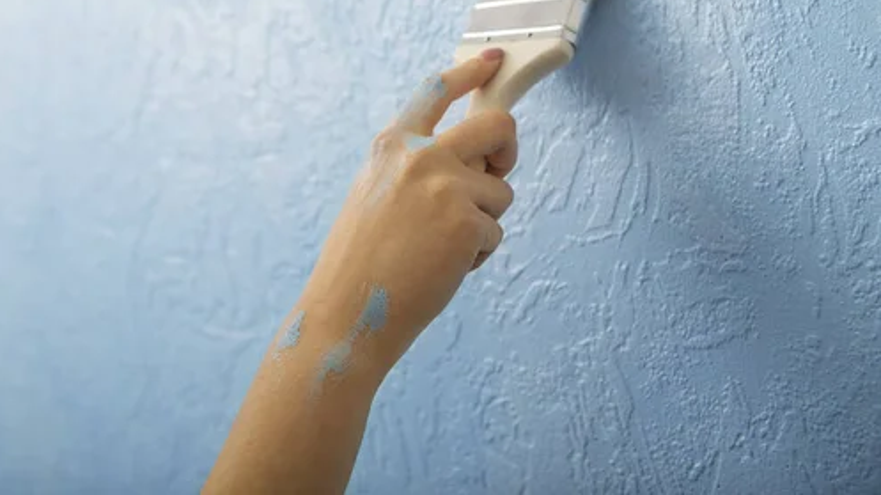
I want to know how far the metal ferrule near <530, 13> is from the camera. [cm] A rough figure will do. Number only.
81

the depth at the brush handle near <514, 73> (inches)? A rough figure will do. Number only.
31

